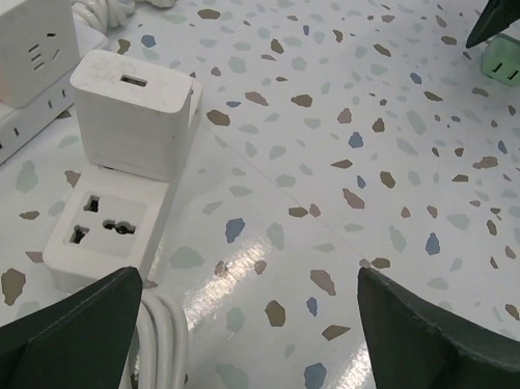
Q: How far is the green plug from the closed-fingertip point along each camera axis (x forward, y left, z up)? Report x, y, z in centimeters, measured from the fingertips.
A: 26.3, -25.1, 18.2
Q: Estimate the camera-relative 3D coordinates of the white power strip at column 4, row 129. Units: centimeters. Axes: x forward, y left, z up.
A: 23.6, 15.7, 4.8
